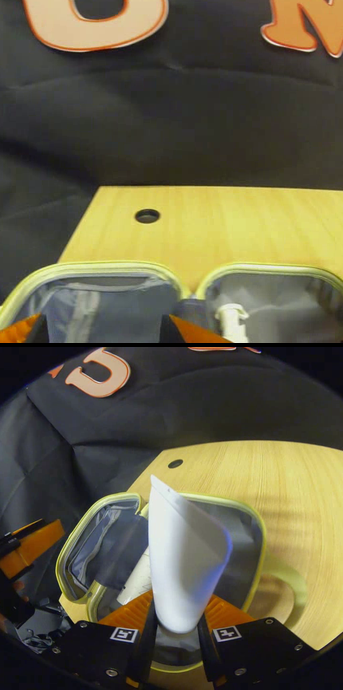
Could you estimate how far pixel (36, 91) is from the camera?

0.461 m

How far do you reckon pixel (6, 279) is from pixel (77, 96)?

0.643 m

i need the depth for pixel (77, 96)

0.478 m

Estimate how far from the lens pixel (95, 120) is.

0.510 m

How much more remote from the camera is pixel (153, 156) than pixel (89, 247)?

0.108 m

